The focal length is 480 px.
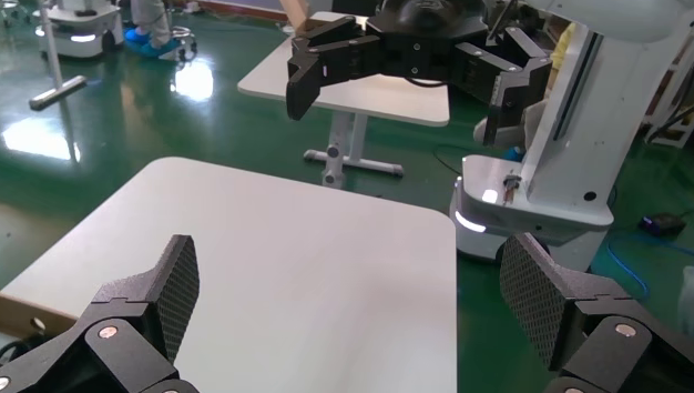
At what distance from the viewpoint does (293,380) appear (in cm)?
53.0

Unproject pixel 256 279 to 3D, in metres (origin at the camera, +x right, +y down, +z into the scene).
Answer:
(-0.126, 0.115, 0.661)

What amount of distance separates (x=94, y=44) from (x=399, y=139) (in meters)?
2.336

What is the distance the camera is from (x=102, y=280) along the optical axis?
24.35 inches

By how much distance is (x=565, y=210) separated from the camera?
1.782 metres

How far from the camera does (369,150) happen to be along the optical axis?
286.7cm

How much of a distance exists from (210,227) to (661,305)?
2006 mm

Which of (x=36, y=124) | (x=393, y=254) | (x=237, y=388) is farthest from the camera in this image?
(x=36, y=124)

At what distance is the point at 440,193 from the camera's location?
99.78 inches

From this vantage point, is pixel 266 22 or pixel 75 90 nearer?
pixel 75 90

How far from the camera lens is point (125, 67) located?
3.473 meters

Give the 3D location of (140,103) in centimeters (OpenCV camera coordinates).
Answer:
(-128.2, -57.3, 292.7)

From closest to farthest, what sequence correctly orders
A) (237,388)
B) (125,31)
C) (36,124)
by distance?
(237,388)
(36,124)
(125,31)

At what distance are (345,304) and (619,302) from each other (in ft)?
1.771

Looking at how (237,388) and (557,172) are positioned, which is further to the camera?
(557,172)

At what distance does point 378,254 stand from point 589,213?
129.4cm

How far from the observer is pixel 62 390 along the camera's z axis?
9.3cm

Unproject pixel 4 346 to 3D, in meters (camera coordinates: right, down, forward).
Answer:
(-0.378, 0.166, 0.498)

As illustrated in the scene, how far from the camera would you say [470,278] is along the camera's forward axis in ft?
6.530

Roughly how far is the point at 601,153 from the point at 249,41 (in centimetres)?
345.8

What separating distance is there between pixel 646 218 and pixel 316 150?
1.708 m

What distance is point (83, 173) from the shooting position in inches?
85.88

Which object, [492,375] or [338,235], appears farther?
[492,375]
